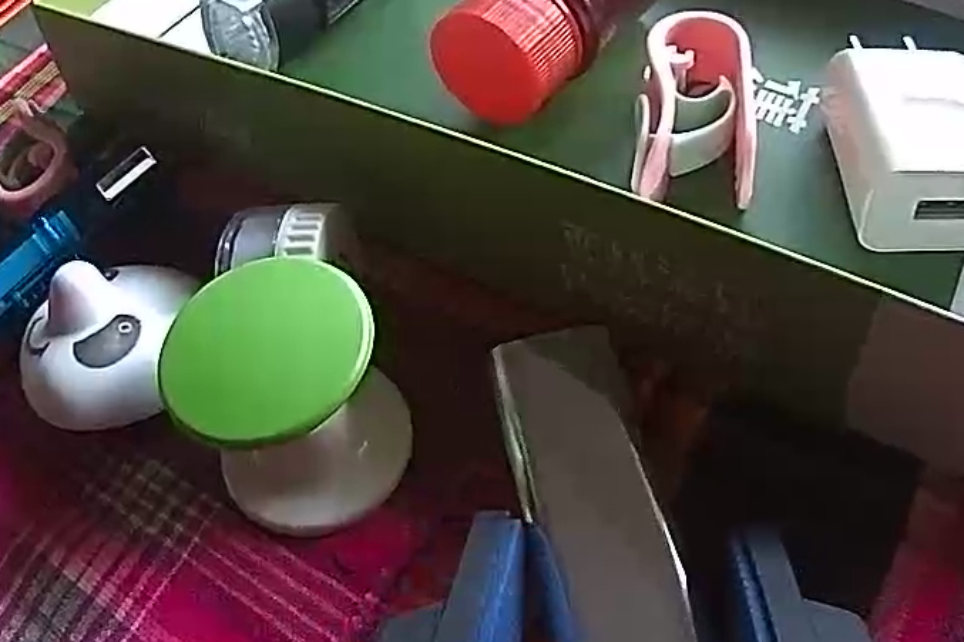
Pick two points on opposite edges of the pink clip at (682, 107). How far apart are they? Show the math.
Physical size: about 2.3 cm
Endpoints: (636, 105), (752, 112)
Apparent size = sqrt((752 - 636)^2 + (112 - 105)^2) = 116 px
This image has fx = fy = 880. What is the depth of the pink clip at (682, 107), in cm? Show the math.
Distance from the camera = focal length * physical size / apparent size = 880 * 2.3 / 116 = 17.4 cm
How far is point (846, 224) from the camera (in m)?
0.168
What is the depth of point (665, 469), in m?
0.139
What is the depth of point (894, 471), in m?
0.137
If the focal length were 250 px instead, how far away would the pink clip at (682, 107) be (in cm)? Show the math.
Distance from the camera = focal length * physical size / apparent size = 250 * 2.3 / 116 = 5.0 cm
